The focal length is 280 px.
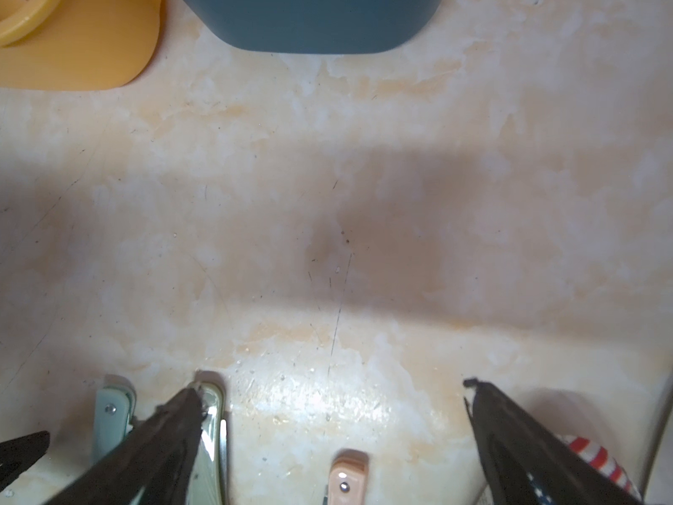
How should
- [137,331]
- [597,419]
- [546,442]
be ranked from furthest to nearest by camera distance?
1. [137,331]
2. [597,419]
3. [546,442]

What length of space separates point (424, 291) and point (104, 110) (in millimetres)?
234

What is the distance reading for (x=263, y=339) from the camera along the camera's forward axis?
175mm

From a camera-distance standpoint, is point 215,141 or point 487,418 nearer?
point 487,418

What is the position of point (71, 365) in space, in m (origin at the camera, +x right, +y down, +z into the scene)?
(-0.178, 0.071, 0.186)

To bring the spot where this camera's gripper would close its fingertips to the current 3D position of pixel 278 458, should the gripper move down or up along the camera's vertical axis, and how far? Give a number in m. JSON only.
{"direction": "down", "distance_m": 0.068}

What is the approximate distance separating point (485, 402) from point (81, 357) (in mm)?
238

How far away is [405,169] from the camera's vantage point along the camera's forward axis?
167 millimetres

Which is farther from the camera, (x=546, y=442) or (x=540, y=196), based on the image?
(x=540, y=196)

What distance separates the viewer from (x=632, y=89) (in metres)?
0.156

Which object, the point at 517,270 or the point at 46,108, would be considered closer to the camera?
the point at 517,270

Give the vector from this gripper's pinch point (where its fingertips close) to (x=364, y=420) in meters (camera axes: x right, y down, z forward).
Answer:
(0.017, 0.043, 0.073)

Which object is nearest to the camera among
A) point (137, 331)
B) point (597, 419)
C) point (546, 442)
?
point (546, 442)

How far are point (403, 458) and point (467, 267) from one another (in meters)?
0.111

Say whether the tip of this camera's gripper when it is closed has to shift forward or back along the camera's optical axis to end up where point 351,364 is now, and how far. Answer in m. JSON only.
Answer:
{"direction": "forward", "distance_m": 0.074}

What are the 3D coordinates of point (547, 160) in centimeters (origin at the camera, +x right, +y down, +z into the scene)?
(11.8, -4.8, 16.0)

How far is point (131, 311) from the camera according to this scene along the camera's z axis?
18.3 centimetres

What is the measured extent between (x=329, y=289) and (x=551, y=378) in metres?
0.131

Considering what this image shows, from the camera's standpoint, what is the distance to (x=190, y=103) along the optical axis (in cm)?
17.9

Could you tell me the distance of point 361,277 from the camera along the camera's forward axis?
6.66 inches

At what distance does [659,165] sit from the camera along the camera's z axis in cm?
15.4

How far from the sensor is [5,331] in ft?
0.626

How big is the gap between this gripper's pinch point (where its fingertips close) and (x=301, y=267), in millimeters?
90

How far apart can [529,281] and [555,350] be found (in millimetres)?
38

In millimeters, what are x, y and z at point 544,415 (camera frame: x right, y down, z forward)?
(115, 84, 160)

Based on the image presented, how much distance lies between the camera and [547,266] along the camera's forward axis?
160 millimetres

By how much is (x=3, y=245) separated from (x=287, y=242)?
0.201 meters
